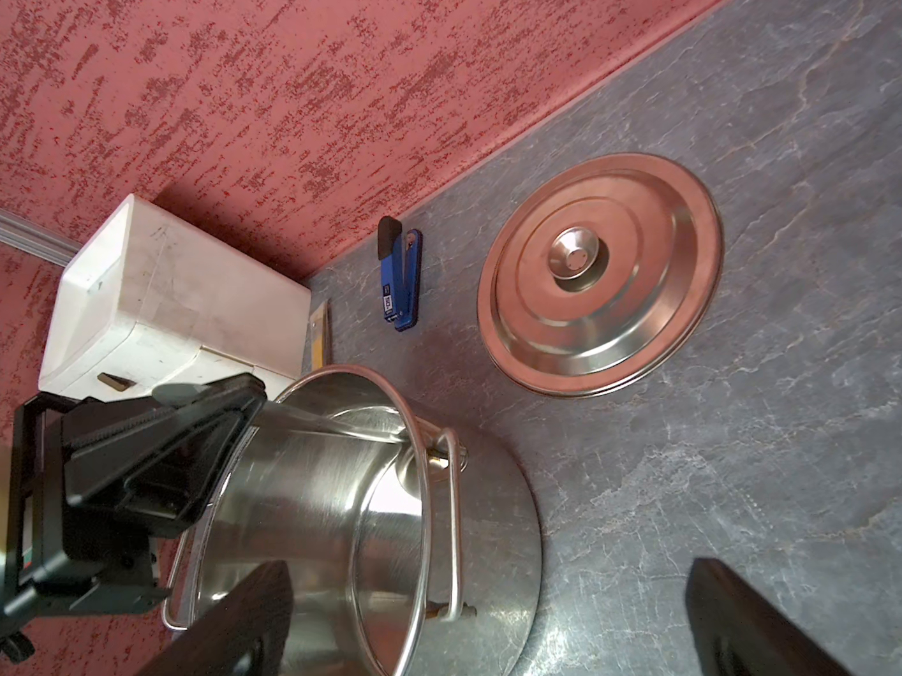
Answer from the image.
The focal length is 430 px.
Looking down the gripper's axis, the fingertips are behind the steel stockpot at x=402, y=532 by 26.9 cm.
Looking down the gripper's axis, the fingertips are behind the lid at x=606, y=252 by 35.6 cm.
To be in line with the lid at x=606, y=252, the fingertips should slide 12.0 cm to the right.
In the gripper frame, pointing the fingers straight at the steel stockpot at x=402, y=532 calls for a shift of 8.9 cm to the left and 29.5 cm down.
